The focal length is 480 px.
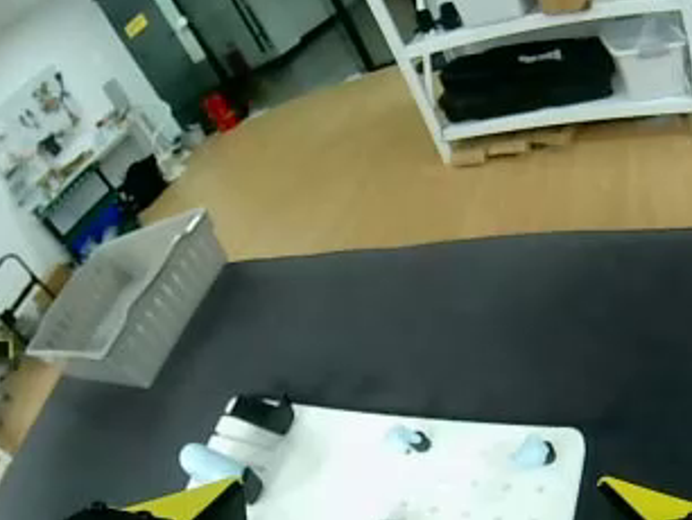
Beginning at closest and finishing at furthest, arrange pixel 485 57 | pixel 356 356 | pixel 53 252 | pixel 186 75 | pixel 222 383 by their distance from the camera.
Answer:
pixel 356 356
pixel 222 383
pixel 485 57
pixel 53 252
pixel 186 75

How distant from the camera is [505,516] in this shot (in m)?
0.221

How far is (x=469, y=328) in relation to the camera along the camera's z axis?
0.344 m

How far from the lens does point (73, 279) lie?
2.404ft

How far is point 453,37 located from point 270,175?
165.1cm

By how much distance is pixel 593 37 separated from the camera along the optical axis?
63.36 inches

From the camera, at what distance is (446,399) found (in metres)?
0.307

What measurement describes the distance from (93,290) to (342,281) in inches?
20.63

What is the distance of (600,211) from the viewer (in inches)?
55.08

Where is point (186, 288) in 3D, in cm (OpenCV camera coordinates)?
(-20.1, 3.1, 58.0)

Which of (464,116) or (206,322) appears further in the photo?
(464,116)

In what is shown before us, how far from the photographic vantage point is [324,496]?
29.1 cm

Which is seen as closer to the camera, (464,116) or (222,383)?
(222,383)

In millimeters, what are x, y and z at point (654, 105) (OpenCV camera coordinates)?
(1109, -626, 1458)

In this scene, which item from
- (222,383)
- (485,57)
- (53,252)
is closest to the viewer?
(222,383)

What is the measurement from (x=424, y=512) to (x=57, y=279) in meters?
4.266

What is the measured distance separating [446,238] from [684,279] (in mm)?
1416

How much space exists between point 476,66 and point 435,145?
0.491m

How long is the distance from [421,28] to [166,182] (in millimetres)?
3315

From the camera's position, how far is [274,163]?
315.8 cm

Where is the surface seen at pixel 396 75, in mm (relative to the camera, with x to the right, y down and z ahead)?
(335, -1406, 3445)

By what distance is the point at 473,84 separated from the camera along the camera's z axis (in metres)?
1.870
